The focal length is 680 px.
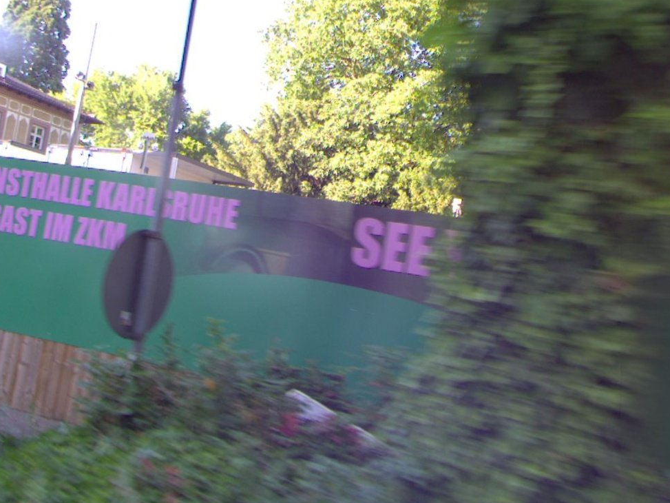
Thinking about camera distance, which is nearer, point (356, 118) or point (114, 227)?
point (114, 227)

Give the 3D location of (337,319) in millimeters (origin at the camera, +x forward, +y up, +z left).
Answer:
(5121, -488, -12)

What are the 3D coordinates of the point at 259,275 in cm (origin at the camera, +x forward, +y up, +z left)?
(529, -19, 60)

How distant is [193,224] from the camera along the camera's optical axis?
5431 millimetres

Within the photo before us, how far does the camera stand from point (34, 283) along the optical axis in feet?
18.7

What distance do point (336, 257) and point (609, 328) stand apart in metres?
3.28

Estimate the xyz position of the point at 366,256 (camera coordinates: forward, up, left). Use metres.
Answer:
(5.12, -0.04, -0.23)

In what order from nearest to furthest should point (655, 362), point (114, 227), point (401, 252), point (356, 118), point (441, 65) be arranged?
point (655, 362) < point (441, 65) < point (401, 252) < point (114, 227) < point (356, 118)

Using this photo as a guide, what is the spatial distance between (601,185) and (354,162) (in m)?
32.4

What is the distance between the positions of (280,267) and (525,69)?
3.42 metres

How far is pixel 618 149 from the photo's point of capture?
6.88 feet

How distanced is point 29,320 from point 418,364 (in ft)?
10.8

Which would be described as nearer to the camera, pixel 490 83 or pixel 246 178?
pixel 490 83

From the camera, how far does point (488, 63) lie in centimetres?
217

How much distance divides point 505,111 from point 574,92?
0.68 ft

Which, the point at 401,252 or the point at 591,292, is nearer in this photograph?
the point at 591,292

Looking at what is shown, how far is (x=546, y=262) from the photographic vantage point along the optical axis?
2025 millimetres

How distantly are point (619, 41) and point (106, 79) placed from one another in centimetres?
6755

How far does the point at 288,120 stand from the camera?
124 feet

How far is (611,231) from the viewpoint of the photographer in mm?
2021

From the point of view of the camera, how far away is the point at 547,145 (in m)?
2.07

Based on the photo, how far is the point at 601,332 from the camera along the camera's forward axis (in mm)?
1940

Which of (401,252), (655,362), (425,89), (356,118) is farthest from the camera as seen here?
(356,118)
